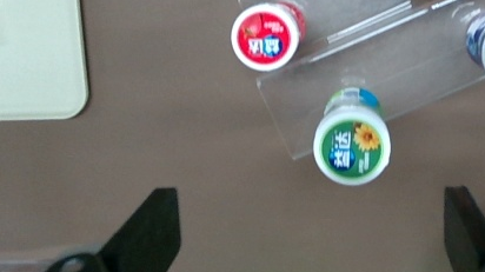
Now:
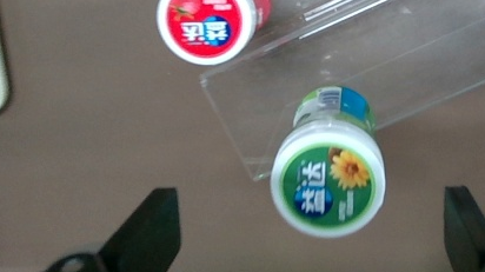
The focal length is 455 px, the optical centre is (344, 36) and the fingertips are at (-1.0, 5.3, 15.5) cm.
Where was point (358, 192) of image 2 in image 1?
[372, 153]
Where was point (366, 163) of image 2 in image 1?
[378, 133]
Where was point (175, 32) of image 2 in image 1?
[243, 46]
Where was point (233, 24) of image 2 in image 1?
[284, 41]
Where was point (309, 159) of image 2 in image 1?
[339, 129]
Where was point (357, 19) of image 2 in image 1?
[371, 39]
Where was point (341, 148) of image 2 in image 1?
[361, 122]
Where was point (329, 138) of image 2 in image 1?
[353, 115]
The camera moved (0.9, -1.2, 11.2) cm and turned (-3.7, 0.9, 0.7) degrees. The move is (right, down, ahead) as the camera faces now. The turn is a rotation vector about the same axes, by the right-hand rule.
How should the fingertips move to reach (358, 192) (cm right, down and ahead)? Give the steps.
Match in image 1: (372, 153)
Lens distortion: small
With the camera's turn undone = (372, 153) rotated by (3.7, -0.9, -0.7) degrees = (366, 122)
Disparity in y = 122 − 192 = -70 px
Pixels from centre = 122 − 36 = 86 px
Depth = (focal length × move down − pixels from centre × move ahead) ÷ disparity = (455 × (-1.2) − 86 × 11.2) ÷ (-70) = (-546 − 963.2) ÷ (-70) = -1509.2 ÷ (-70) = 21.6 cm
Right of the camera = (x − centre x) × depth ÷ focal length = (358 − 344) × 21.6 ÷ 455 = 0.7 cm
Down from the camera = (y − centre y) × depth ÷ focal length = (192 − 36) × 21.6 ÷ 455 = 7.4 cm
From the fingertips = (right, down, depth) − fingertips = (0.7, 7.4, 21.6) − (-1.0, 5.3, 15.5) = (1.7, 2.1, 6.1) cm
Between the fingers? no
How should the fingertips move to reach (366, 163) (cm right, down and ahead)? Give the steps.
Match in image 1: (378, 133)
Lens distortion: small
With the camera's turn undone = (378, 133) rotated by (3.7, -0.9, -0.7) degrees = (371, 102)
Disparity in y = 102 − 163 = -61 px
Pixels from centre = 102 − 36 = 66 px
Depth = (focal length × move down − pixels from centre × move ahead) ÷ disparity = (455 × (-1.2) − 66 × 11.2) ÷ (-61) = (-546 − 739.2) ÷ (-61) = -1285.2 ÷ (-61) = 21.1 cm
Right of the camera = (x − centre x) × depth ÷ focal length = (366 − 344) × 21.1 ÷ 455 = 1.0 cm
Down from the camera = (y − centre y) × depth ÷ focal length = (163 − 36) × 21.1 ÷ 455 = 5.9 cm
From the fingertips = (right, down, depth) − fingertips = (1.0, 5.9, 21.1) − (-1.0, 5.3, 15.5) = (2.0, 0.6, 5.6) cm
Between the fingers? no
